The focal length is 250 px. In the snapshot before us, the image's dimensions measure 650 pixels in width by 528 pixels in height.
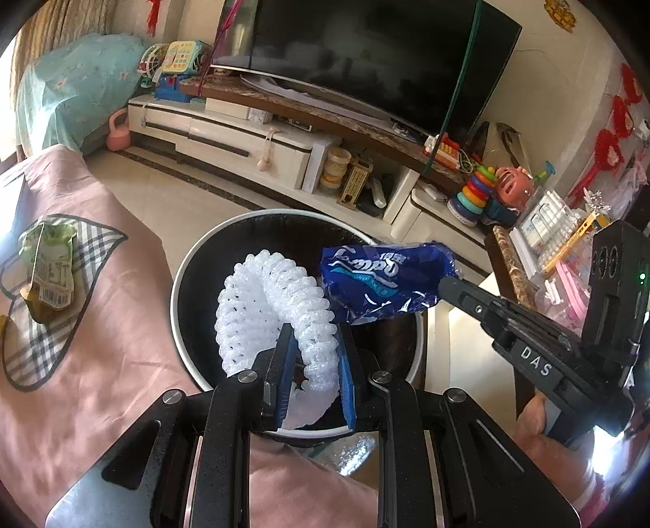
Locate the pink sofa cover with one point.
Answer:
(101,365)

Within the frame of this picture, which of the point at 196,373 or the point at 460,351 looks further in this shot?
the point at 460,351

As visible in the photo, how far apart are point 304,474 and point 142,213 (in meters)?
1.068

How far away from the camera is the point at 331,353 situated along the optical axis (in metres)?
0.107

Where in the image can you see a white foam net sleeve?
[276,308]

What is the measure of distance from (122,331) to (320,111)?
90.9 centimetres

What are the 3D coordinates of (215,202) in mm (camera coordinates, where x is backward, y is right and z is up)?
(-985, -409, 274)

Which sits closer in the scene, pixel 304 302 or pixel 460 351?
pixel 304 302

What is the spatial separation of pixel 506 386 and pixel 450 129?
0.895 metres

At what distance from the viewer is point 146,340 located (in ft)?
0.468

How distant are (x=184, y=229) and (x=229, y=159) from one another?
0.366m

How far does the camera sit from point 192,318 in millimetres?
165

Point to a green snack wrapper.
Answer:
(48, 267)

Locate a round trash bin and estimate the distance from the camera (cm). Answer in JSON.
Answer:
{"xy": [183, 276], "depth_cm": 16.8}

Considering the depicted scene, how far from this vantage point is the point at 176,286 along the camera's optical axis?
0.160 metres

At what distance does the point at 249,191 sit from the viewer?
108.1cm

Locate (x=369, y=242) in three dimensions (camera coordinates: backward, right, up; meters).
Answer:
(-0.245, 0.057, 0.024)

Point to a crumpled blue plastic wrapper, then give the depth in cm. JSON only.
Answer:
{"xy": [377, 280], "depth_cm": 15.4}

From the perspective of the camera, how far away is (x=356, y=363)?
84 millimetres

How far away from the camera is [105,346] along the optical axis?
131mm

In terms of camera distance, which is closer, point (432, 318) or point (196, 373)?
point (196, 373)

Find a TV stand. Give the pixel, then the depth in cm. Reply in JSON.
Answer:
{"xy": [243, 142], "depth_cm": 90.2}

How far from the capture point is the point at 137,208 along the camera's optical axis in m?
0.856
